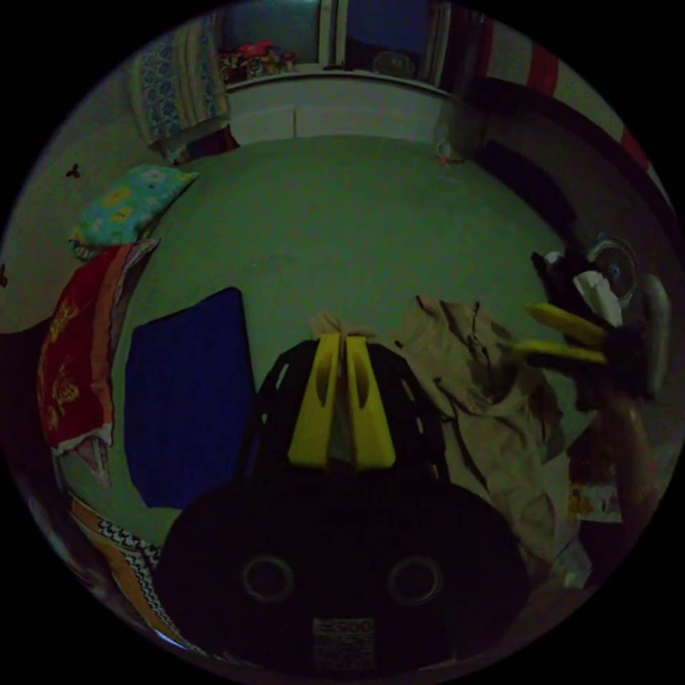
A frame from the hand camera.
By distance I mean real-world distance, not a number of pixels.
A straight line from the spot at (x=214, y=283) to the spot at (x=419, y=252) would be 46 cm long.
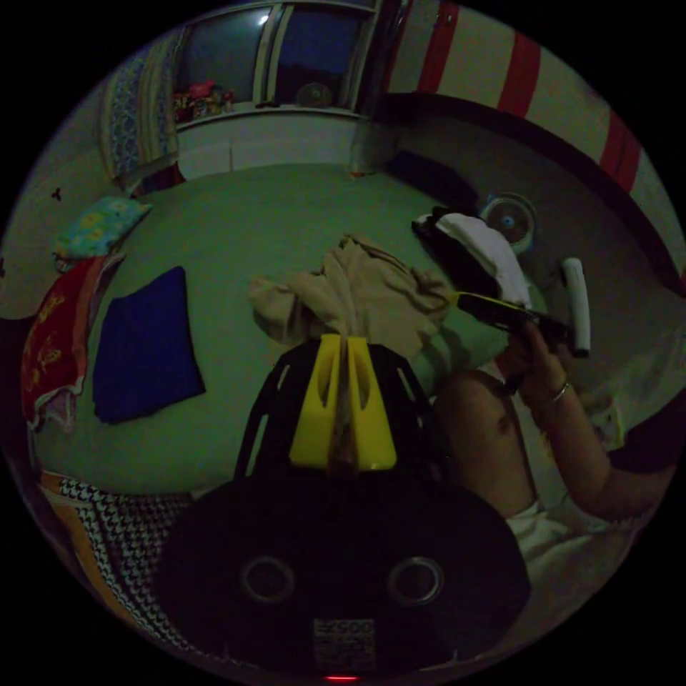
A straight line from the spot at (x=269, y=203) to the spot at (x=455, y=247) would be 76 cm long.
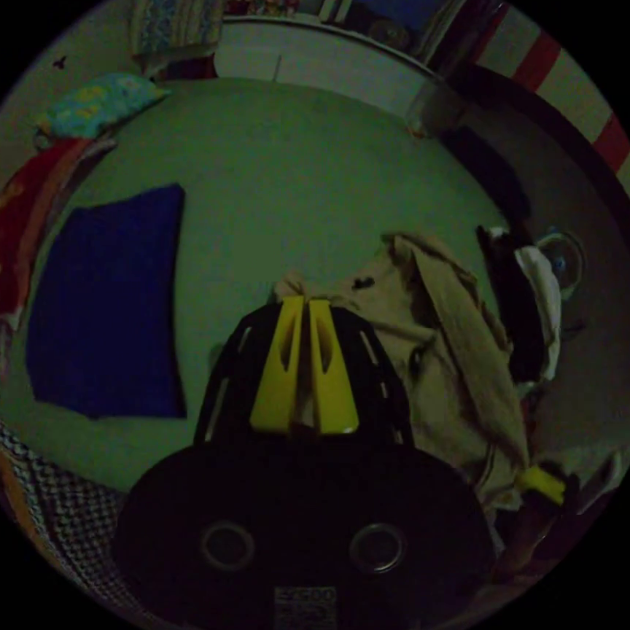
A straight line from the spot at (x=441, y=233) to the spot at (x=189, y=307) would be 60 cm long.
